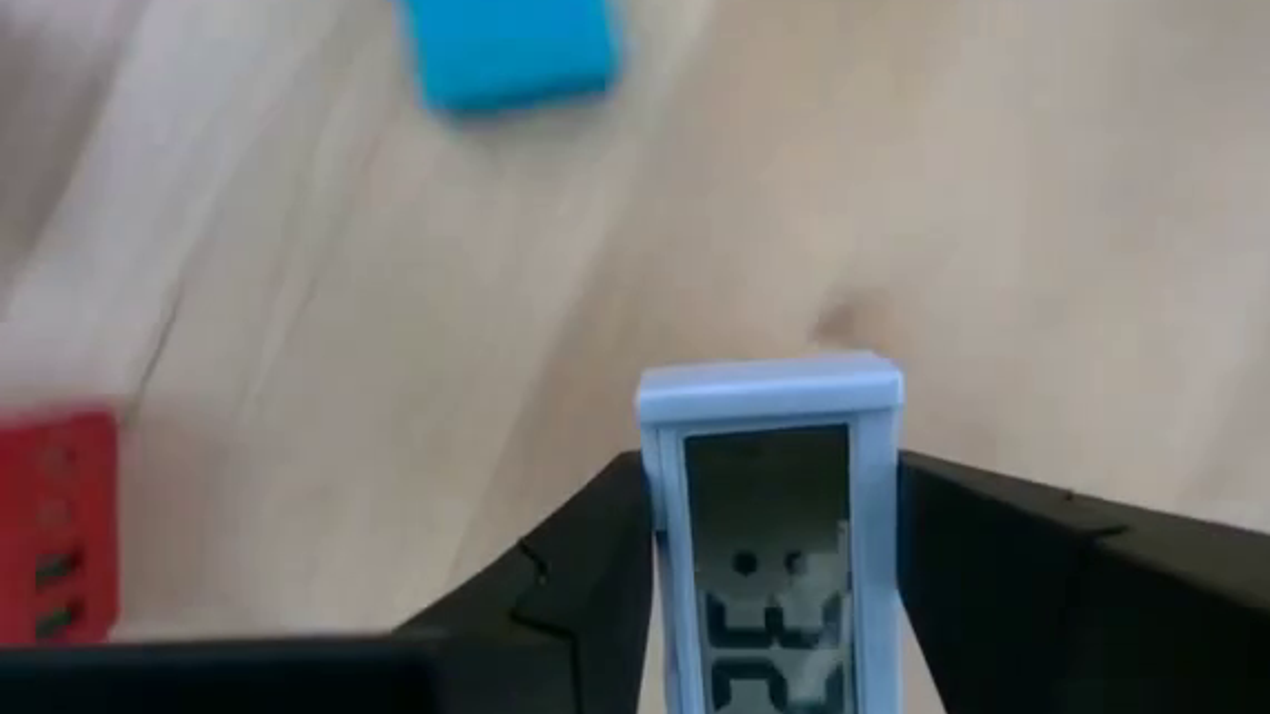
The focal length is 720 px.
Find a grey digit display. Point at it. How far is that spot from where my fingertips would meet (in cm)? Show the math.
Where the fingertips would meet: at (779, 489), depth ~ 10.9 cm
Grey digit display: at (768, 477), depth ~ 9.7 cm
Forward = object depth - fingertip depth = 9.7 - 10.9 = -1.2 cm
Right of the fingertips ~ -0.3 cm
Down from the fingertips ~ -0.4 cm
Distance = sqrt(forward**2 + right**2 + down**2) = sqrt((-1.2)**2 + (-0.3)**2 + (-0.4)**2) = 1.3 cm
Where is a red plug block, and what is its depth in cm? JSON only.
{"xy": [61, 445], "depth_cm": 12.6}
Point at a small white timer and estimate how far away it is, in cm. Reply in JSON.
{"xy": [768, 432], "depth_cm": 9.5}
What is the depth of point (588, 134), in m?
0.15
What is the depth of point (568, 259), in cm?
14.8
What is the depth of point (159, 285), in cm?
13.9
